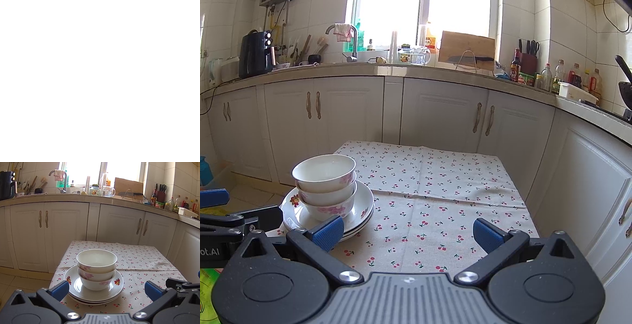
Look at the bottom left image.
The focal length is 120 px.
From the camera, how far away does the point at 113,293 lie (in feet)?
0.978

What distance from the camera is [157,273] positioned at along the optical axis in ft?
1.488

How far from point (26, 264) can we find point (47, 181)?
98.7cm

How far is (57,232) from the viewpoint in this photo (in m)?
0.922

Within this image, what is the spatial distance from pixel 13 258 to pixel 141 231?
51.39 inches

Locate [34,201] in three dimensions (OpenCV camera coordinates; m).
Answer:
(-0.518, -0.335, 0.774)

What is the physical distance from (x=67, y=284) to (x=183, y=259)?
1052 millimetres

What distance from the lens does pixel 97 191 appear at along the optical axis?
1169mm

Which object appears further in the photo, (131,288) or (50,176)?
(50,176)

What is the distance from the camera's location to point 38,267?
1033 mm

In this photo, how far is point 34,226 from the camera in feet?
2.890

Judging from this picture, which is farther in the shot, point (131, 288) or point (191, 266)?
point (191, 266)

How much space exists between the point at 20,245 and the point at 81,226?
63.1 cm

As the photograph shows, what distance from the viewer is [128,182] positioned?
121.4 cm

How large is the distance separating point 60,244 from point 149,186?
4.106 ft

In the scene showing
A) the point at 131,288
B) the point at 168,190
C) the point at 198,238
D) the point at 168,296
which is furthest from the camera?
the point at 168,190

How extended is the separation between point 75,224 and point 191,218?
0.957 m

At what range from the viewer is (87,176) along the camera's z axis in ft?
3.728

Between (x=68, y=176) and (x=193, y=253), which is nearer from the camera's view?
(x=193, y=253)

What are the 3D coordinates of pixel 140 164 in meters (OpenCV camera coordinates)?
(0.514, -1.079, 1.244)

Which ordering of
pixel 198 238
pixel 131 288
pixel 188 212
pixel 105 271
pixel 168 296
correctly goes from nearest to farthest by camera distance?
1. pixel 168 296
2. pixel 105 271
3. pixel 131 288
4. pixel 198 238
5. pixel 188 212

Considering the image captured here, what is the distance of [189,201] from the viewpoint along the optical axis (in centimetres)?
105.3

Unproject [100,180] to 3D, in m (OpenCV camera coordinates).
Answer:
(-0.008, -0.762, 1.268)
